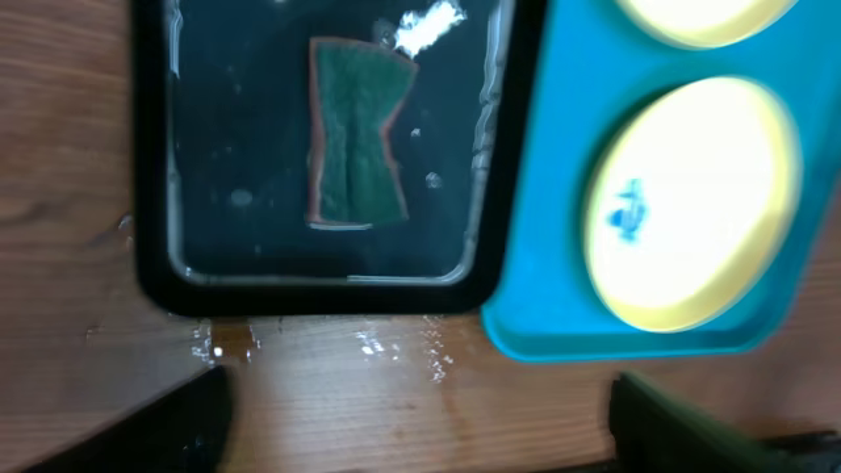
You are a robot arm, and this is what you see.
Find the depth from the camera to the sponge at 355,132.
23.2 cm.
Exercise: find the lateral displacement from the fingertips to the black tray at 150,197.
13.5 cm left.
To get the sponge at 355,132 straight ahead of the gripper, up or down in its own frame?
Up.
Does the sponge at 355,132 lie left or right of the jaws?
Left.
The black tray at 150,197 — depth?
21.2 cm.
